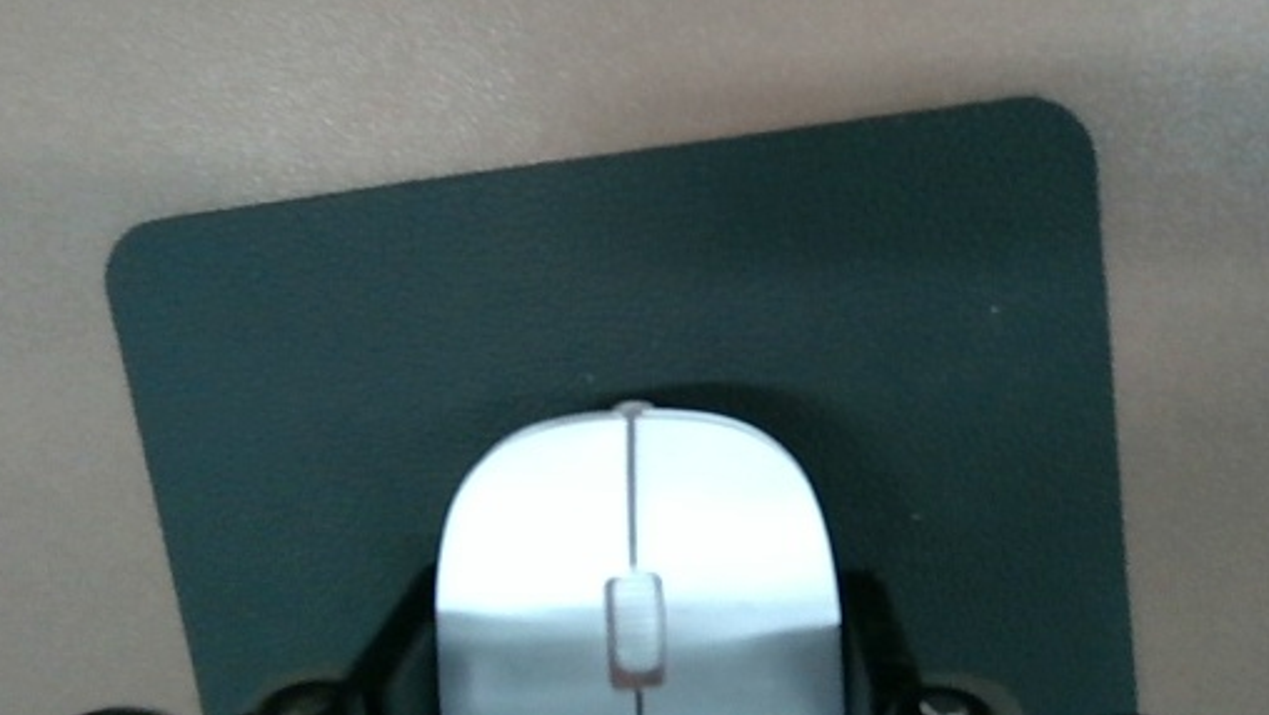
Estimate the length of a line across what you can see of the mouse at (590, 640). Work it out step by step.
True size ≈ 5.7 cm
Opposite edges: (438, 645), (840, 633)
Size in the image = √((840 − 438)² + (645 − 633)²) = 402 px
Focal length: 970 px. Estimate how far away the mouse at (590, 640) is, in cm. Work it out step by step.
Depth = focal length × true size / size in the image = 970 × 5.7 / 402 = 13.8 cm
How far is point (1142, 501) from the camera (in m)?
0.160
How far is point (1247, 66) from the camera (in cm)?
14.9
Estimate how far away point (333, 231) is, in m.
0.157
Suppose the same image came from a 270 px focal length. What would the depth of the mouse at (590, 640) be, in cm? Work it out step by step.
Depth = focal length × true size / size in the image = 270 × 5.7 / 402 = 3.8 cm
